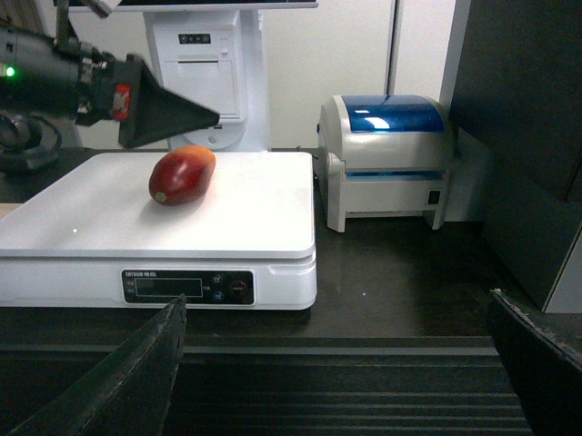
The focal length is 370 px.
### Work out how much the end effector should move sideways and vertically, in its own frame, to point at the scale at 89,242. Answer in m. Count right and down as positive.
[-0.219, 0.128]

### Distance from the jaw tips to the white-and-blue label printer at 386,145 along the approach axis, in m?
0.395

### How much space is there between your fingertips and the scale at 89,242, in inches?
13.4

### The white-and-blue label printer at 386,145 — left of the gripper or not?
No

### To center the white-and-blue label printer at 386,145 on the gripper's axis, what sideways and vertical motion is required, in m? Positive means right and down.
[0.103, 0.080]

